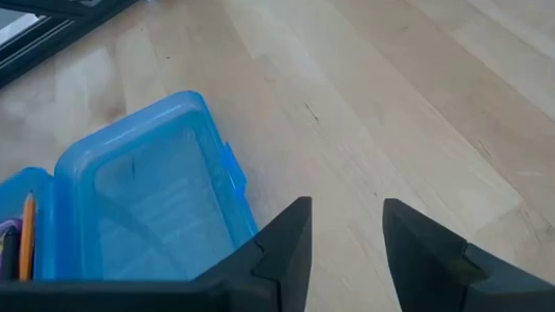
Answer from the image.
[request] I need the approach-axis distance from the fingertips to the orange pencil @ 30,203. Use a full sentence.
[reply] Moving straight along its axis, the tool tip reaches the level of the orange pencil @ 30,203 after 14.3 centimeters.
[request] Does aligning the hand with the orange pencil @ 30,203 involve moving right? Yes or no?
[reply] No
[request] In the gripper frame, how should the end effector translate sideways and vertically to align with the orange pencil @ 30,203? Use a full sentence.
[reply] The alignment correction needed for the orange pencil @ 30,203 in gripper coordinates is 24.6 centimeters to the left and 6.9 centimeters down.
